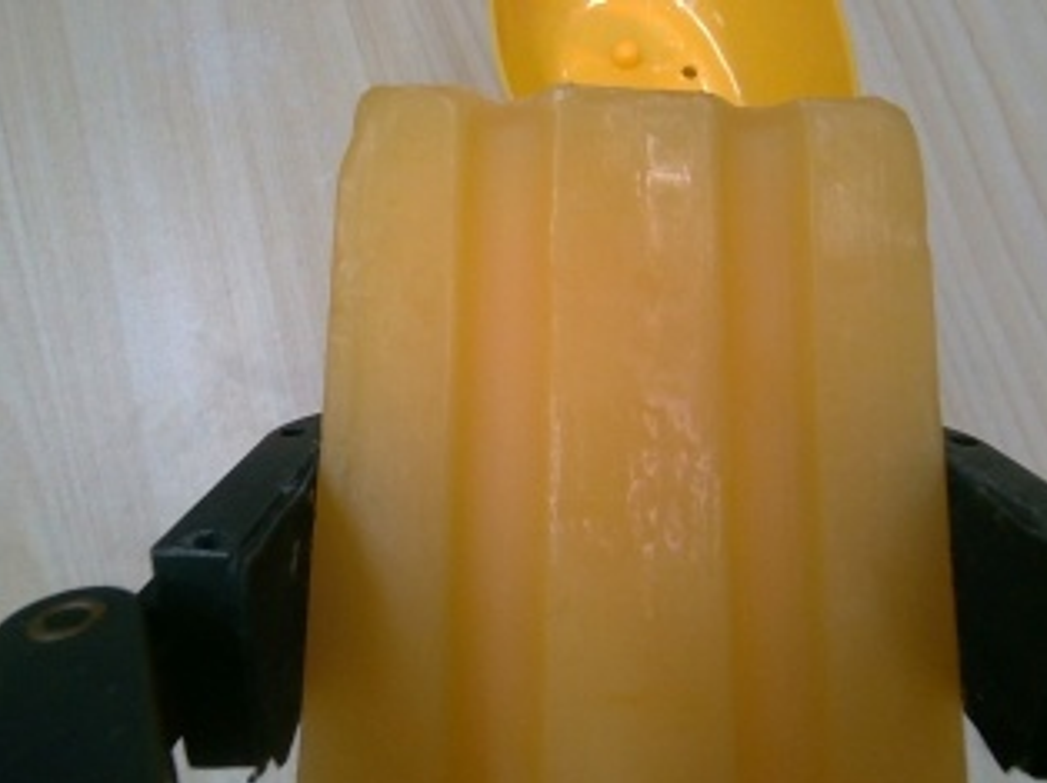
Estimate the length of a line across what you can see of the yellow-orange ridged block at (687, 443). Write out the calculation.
Actual size ≈ 6.5 cm
Endpoints: (325, 443), (938, 443)
Apparent size = 938 − 325 = 613 px
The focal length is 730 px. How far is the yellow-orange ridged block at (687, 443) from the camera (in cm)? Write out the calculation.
Depth = focal length × actual size ÷ apparent size = 730 × 6.5 ÷ 613 = 7.7 cm
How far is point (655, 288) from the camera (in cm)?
7.7
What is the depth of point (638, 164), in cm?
7.9
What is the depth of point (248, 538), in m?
0.066
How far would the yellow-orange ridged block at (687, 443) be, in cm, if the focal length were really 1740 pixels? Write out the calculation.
Depth = focal length × actual size ÷ apparent size = 1740 × 6.5 ÷ 613 = 18.5 cm
